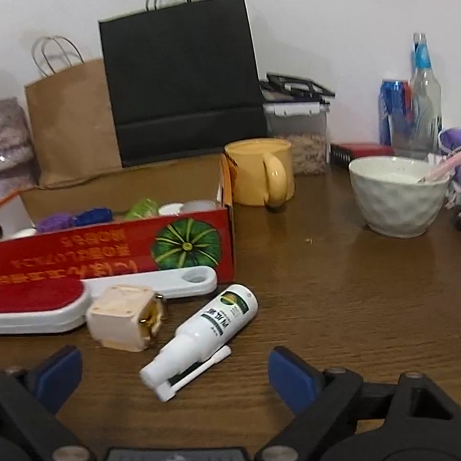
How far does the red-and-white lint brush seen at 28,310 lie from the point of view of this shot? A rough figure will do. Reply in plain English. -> About 28 centimeters from the camera.
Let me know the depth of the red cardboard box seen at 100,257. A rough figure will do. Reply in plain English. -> About 31 centimeters.
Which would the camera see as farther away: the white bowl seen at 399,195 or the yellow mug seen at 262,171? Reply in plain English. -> the yellow mug
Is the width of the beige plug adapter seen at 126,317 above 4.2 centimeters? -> yes
